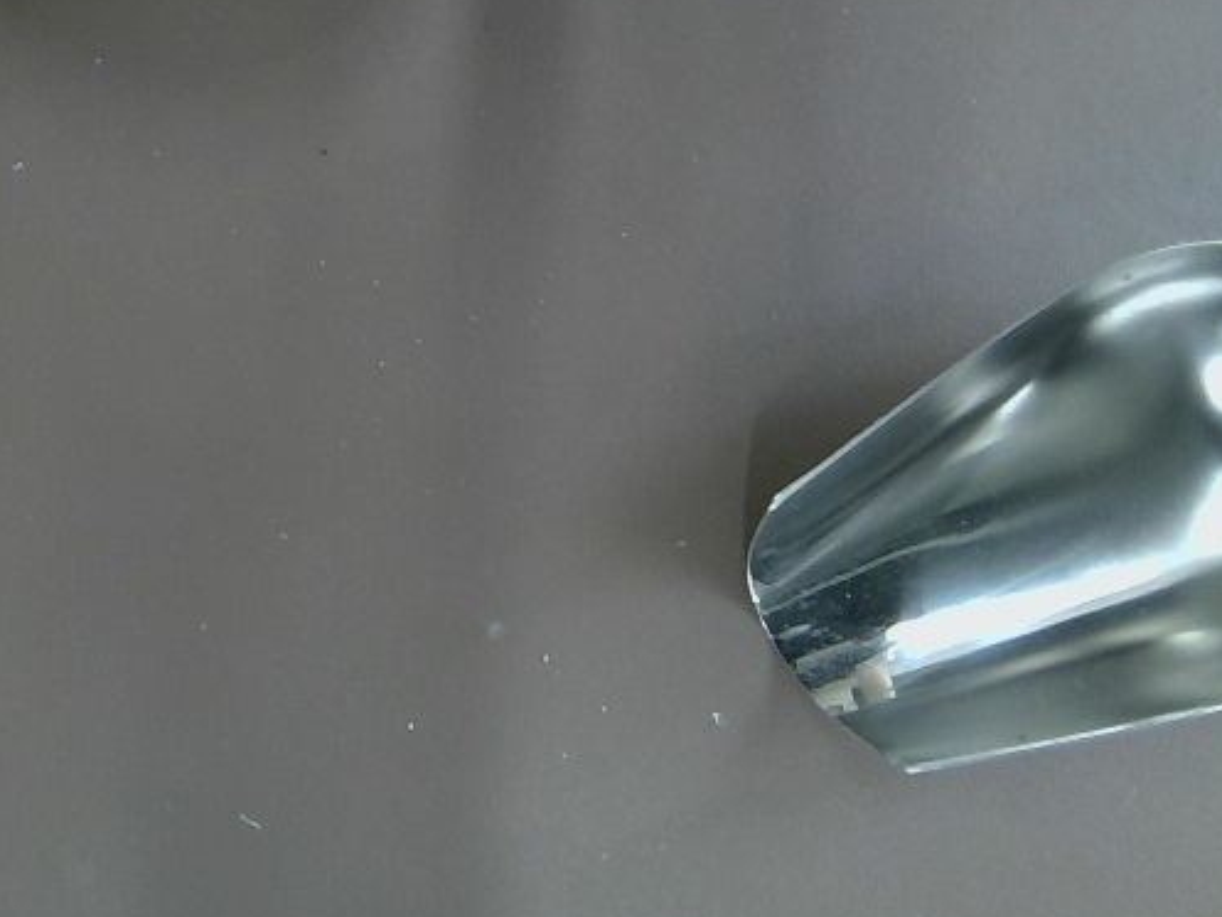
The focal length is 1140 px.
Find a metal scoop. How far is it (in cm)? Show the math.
Position in the image: (1041, 556)
Edge pixels: (1003, 336), (1086, 735)
Span in pixels = sqrt((1086 - 1003)**2 + (735 - 336)**2) = 408 px
Physical span ~ 9.5 cm
Distance from the camera = focal length * physical span / span in pixels = 1140 * 9.5 / 408 = 26.5 cm
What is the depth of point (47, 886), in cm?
28.7
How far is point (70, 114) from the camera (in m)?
0.289
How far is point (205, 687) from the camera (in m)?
0.286
